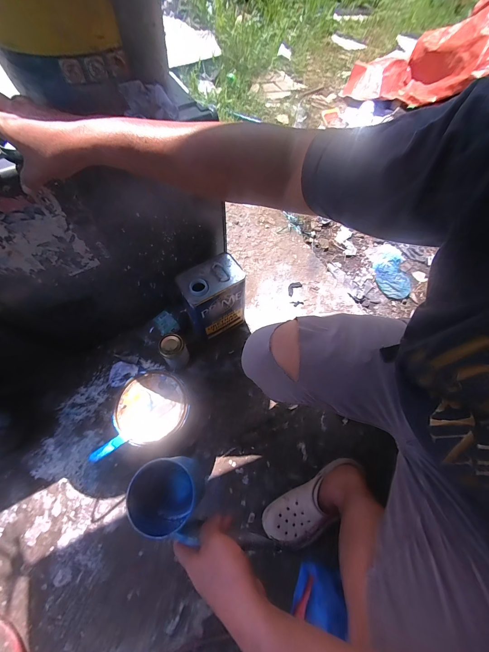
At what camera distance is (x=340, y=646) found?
250 mm

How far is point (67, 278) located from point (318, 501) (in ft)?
2.523

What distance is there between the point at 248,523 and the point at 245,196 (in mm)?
753

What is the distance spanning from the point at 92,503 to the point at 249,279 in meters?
0.808

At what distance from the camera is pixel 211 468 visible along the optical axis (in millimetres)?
723

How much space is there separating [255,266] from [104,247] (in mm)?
571

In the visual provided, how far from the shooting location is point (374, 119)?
1.391m

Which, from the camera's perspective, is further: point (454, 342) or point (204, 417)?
point (204, 417)

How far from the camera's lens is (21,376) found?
71.7cm

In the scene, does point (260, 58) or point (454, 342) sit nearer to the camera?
point (454, 342)

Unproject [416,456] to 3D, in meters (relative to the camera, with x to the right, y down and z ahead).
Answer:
(0.293, 0.221, 0.451)

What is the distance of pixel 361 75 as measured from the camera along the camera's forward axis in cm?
144.1

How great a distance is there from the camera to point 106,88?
39.7 cm

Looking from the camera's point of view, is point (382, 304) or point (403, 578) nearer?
point (403, 578)

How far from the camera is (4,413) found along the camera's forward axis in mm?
708

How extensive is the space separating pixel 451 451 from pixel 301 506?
1.539ft

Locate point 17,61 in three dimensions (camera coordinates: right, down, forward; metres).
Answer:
(-0.320, -0.373, 0.374)

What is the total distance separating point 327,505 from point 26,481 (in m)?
0.772

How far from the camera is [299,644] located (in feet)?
0.815

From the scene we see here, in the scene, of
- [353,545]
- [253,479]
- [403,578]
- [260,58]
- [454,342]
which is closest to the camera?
[454,342]

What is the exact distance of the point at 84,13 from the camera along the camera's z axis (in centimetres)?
33.9

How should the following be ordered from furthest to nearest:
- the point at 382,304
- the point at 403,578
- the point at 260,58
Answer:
the point at 260,58, the point at 382,304, the point at 403,578

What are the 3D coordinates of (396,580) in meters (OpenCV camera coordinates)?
(0.177, 0.296, 0.308)
